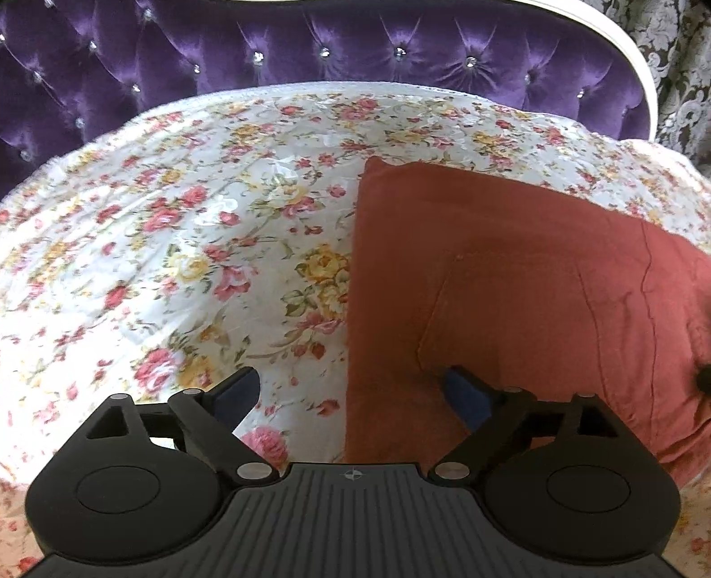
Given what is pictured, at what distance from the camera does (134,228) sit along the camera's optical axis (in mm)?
214

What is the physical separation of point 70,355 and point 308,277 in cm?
16.4

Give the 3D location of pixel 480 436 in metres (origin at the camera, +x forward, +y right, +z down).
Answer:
(0.071, 0.030, 0.035)

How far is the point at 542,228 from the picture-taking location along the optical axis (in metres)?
0.178

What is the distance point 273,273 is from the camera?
0.188 meters

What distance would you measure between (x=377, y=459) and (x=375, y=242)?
107 millimetres

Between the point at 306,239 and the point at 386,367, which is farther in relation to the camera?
the point at 306,239

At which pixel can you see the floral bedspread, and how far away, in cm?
(175, 246), 20.0 cm

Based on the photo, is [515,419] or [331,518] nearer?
[331,518]

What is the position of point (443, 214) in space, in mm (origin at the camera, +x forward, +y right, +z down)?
(183, 50, -43)

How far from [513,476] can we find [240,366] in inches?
5.29

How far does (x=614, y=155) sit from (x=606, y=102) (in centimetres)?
11.3

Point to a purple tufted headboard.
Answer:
[310, 44]

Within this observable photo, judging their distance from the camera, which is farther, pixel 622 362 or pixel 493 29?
pixel 493 29

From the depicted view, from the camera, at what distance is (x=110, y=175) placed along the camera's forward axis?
269 millimetres

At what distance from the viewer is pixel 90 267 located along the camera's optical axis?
0.627 ft

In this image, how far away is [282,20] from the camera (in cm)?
32.8

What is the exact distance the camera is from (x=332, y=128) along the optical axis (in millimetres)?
295

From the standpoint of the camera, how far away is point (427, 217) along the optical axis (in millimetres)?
183
